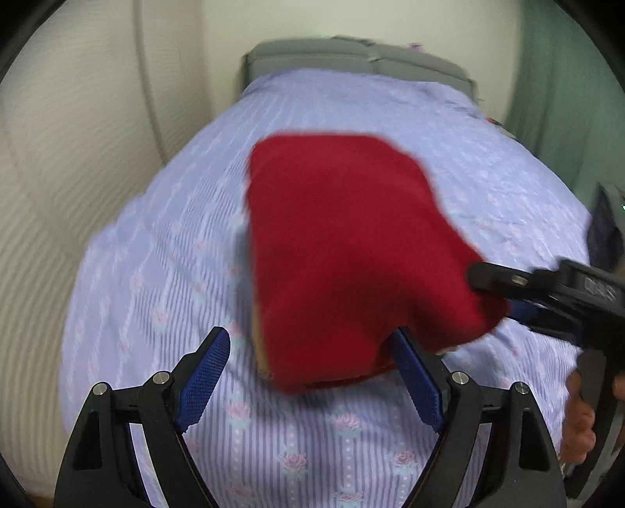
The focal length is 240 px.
**Question:** Do you think the point at (218, 90) or the point at (229, 388) is closer to the camera?
**Answer:** the point at (229, 388)

**Question:** How far from the point at (186, 200) is the point at (218, 90)?
**Answer:** 202.8cm

**Question:** What's the camera-distance offset of the point at (186, 200) beyond the point at (395, 409)?
**Answer:** 21.2cm

